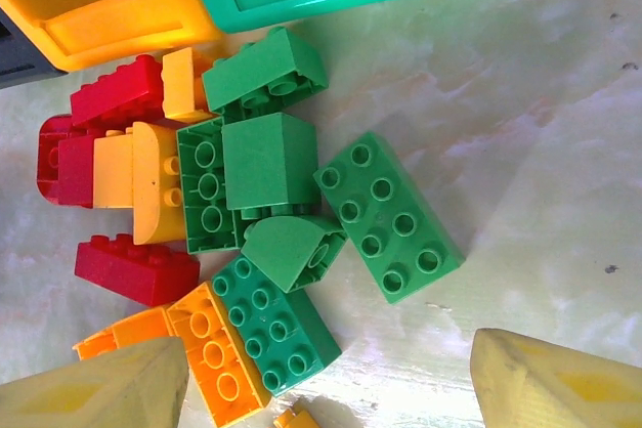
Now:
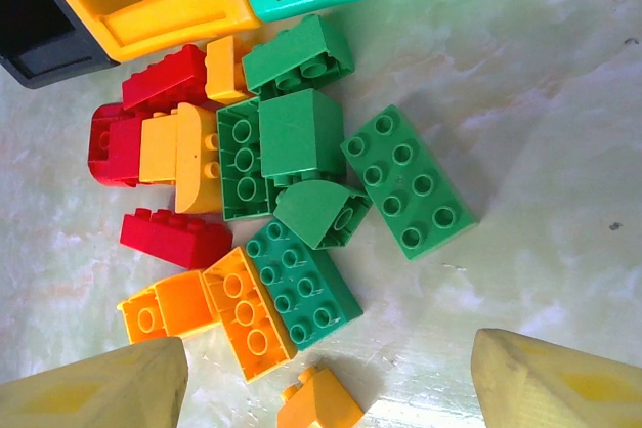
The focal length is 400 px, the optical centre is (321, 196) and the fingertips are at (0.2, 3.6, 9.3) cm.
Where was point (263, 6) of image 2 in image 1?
[224, 17]
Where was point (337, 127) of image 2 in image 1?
[310, 152]
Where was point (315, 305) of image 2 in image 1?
[290, 349]
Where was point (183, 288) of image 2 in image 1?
[145, 327]
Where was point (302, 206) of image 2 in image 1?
[273, 244]
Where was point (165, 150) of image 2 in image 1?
[120, 173]
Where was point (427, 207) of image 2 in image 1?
[410, 249]
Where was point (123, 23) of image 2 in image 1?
[67, 29]
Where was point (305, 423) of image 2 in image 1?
out of view
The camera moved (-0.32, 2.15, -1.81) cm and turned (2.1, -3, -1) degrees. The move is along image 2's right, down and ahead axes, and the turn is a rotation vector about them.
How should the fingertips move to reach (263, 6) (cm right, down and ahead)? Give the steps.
In image 1: (224, 17)
Lens distortion: small
Without the rotation = (224, 17) rotated by (-2.1, 3, 1) degrees = (250, 35)
Disparity in y = 35 - 6 = 29 px
Pixels from centre = 35 - 196 = -161 px
Depth = (focal length * move down - pixels from centre * move ahead) / disparity = (400 * 2.15 - (-161) * (-1.81)) / 29 = (860 - 291.41) / 29 = 568.59 / 29 = 19.6 cm
Right of the camera = (x - centre x) * depth / focal length = (263 - 321) * 19.6 / 400 = -2.8 cm
Down from the camera = (y - centre y) * depth / focal length = (6 - 196) * 19.6 / 400 = -9.3 cm
From the fingertips = (right, down, depth) - fingertips = (-2.8, -9.3, 19.6) - (0.2, 3.6, 9.3) = (-3.0, -12.9, 10.3) cm
Between the fingers? no
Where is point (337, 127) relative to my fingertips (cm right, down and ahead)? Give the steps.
In image 1: (310, 152)
Lens distortion: small
Without the rotation = (310, 152) rotated by (-2.1, 3, 1) degrees = (332, 167)
Disparity in y = 167 - 127 = 40 px
Pixels from centre = 167 - 196 = -29 px
Depth = (focal length * move down - pixels from centre * move ahead) / disparity = (400 * 2.15 - (-29) * (-1.81)) / 40 = (860 - 52.49) / 40 = 807.51 / 40 = 20.2 cm
Right of the camera = (x - centre x) * depth / focal length = (337 - 321) * 20.2 / 400 = 0.8 cm
Down from the camera = (y - centre y) * depth / focal length = (127 - 196) * 20.2 / 400 = -3.5 cm
From the fingertips = (right, down, depth) - fingertips = (0.8, -3.5, 20.2) - (0.2, 3.6, 9.3) = (0.6, -7.1, 10.9) cm
Between the fingers? no
